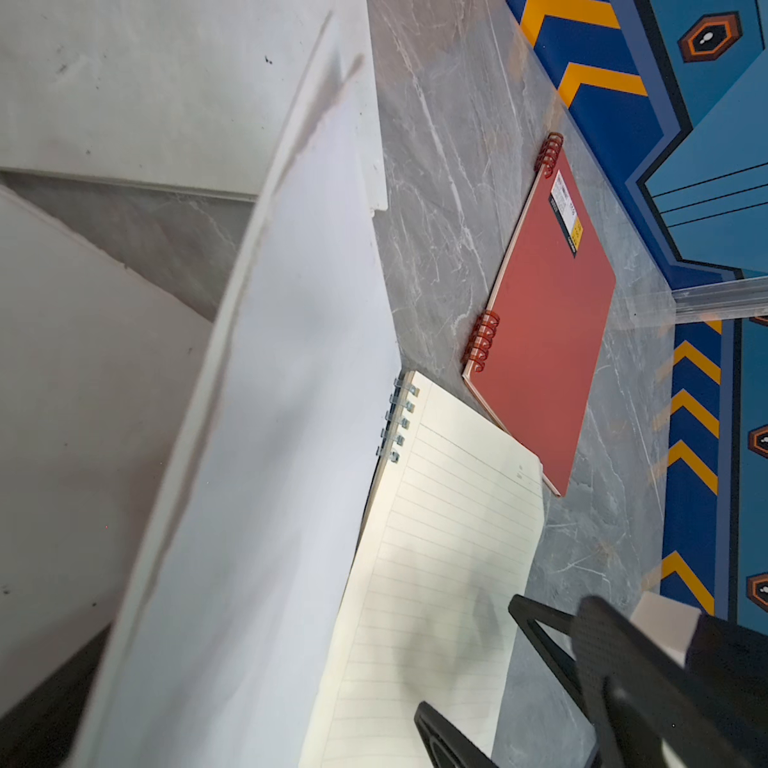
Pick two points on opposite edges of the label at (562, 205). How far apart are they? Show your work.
Actual span ≈ 6.6 cm
Endpoints: (553, 183), (579, 246)
Apparent span = √((579 - 553)² + (246 - 183)²) = 68 px
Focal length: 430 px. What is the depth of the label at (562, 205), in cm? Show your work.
Distance = focal length · actual span / apparent span = 430 · 6.6 / 68 = 41.7 cm
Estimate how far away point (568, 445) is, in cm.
41.4
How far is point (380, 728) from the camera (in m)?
0.241
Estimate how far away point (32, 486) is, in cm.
14.1
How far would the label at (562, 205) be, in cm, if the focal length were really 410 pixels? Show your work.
Distance = focal length · actual span / apparent span = 410 · 6.6 / 68 = 39.8 cm
